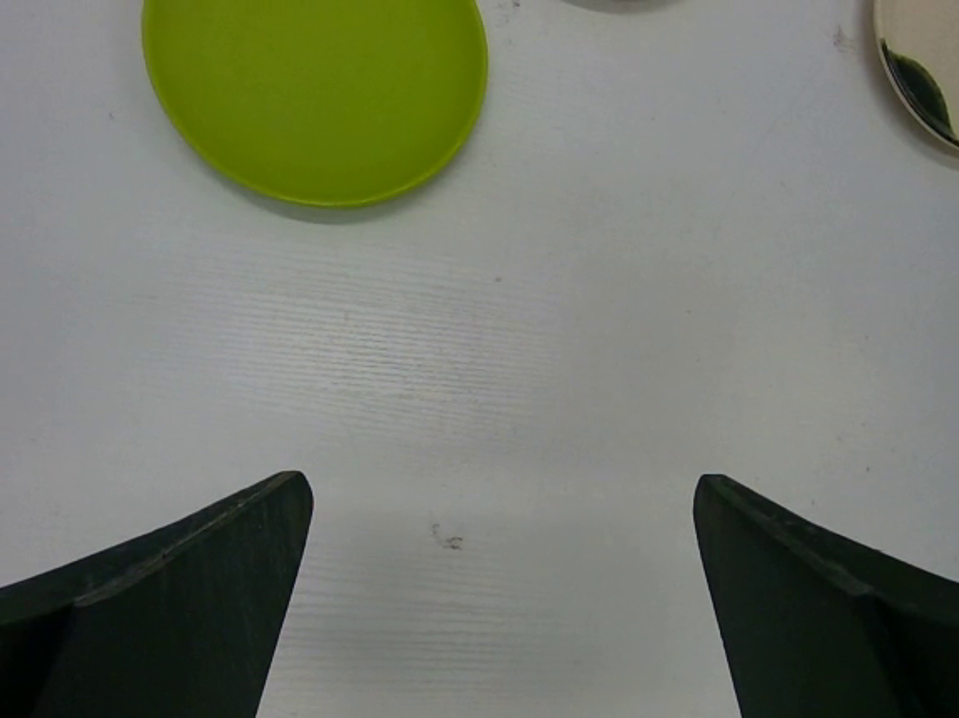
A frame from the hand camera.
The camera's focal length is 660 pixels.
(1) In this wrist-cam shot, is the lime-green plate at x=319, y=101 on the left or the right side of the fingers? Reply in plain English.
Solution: Should be left.
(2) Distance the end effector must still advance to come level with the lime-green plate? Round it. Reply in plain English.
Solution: 22cm or so.
